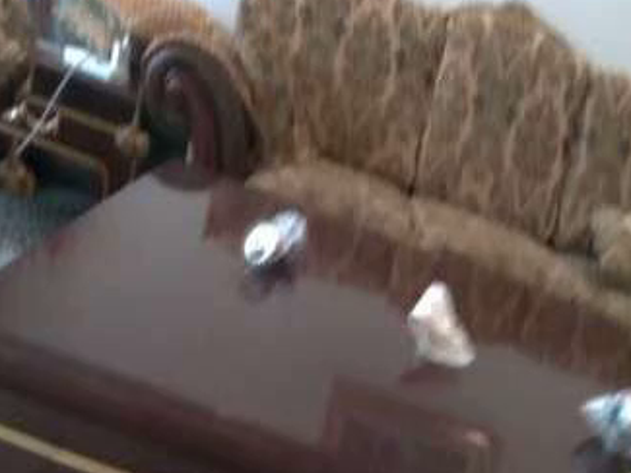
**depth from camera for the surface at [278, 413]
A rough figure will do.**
63 cm

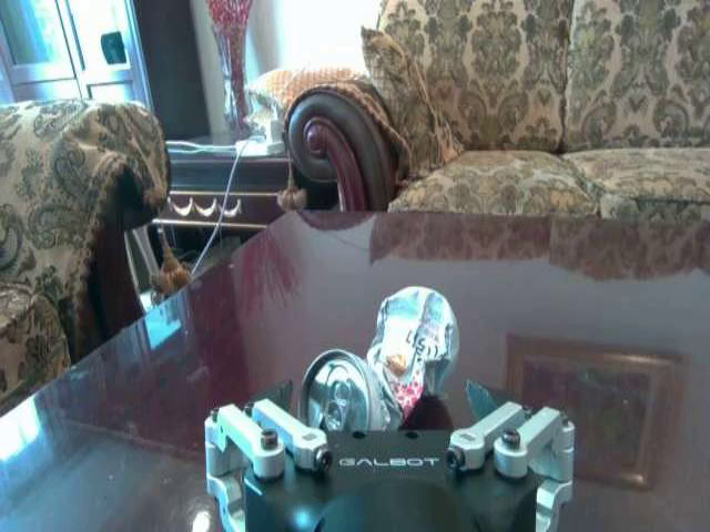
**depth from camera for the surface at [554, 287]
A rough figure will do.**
37 cm

